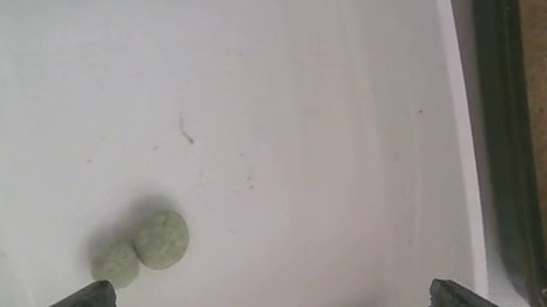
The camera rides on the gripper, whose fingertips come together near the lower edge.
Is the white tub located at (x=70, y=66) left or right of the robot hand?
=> Left.
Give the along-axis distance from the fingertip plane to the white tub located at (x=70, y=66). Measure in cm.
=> About 19.1 centimeters.
